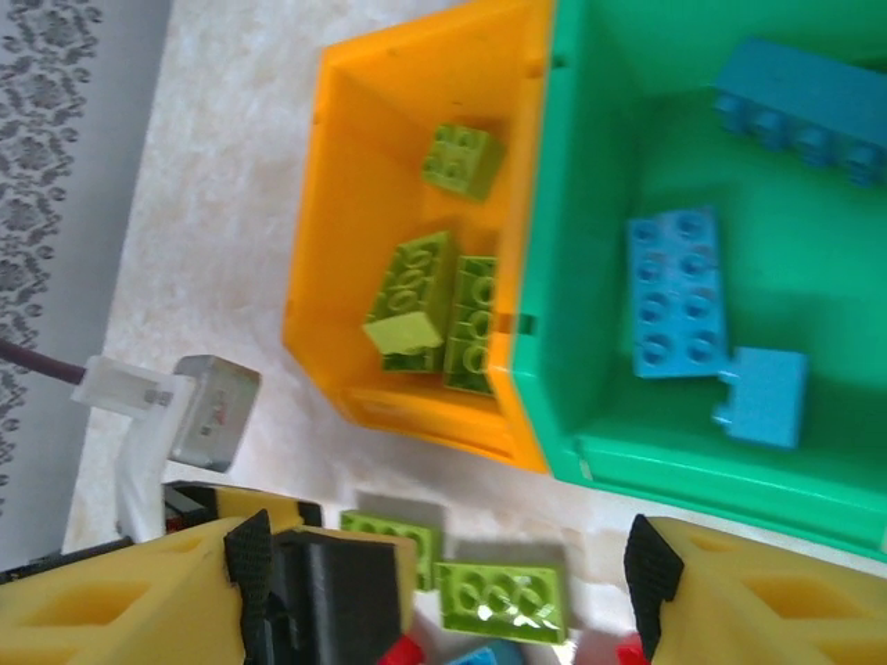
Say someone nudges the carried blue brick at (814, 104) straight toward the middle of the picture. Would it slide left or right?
Left.
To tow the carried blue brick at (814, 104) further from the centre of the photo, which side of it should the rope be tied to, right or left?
Right.
